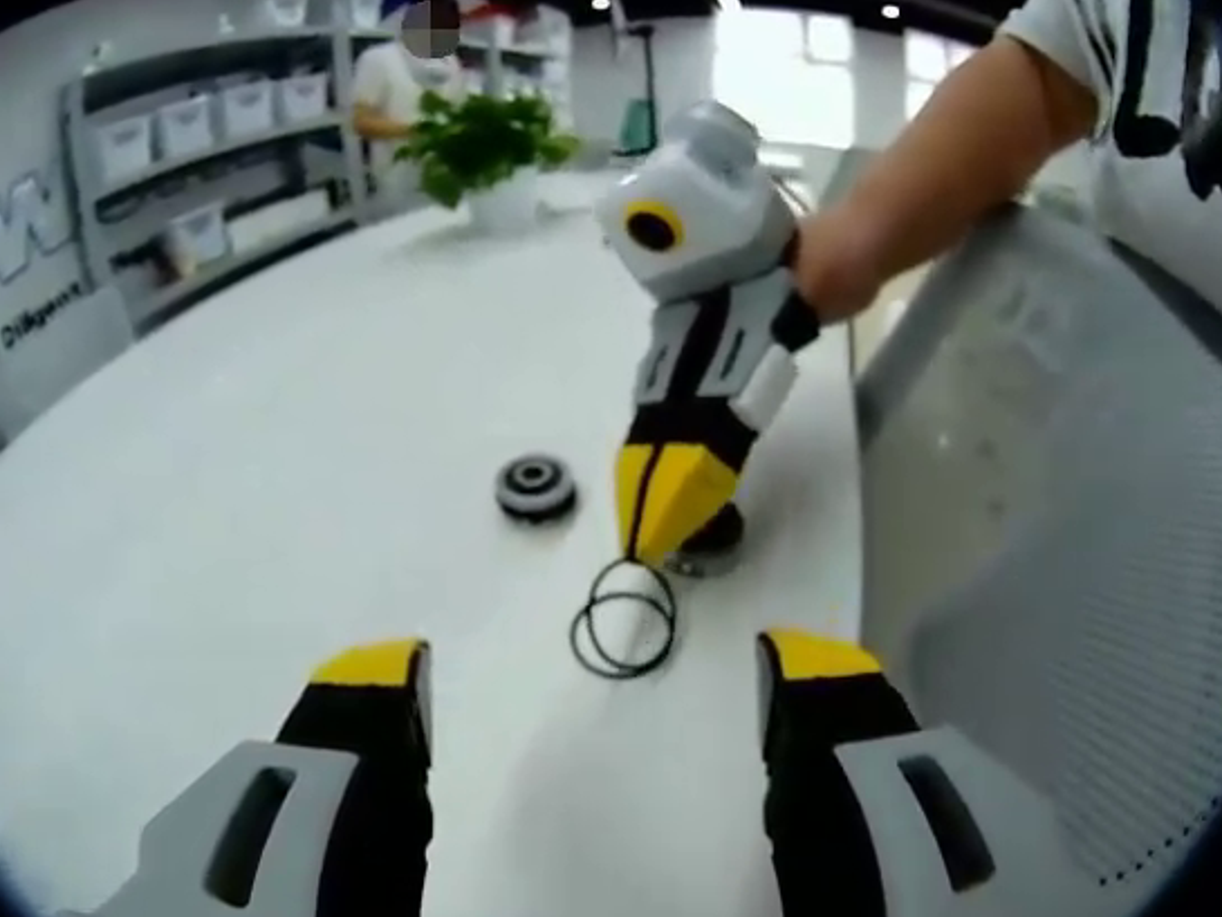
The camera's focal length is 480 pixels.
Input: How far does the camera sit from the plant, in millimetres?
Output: 735mm from the camera.
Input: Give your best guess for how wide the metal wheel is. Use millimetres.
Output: I'd put it at 40mm.
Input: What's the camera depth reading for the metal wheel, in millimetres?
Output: I'd say 240mm.
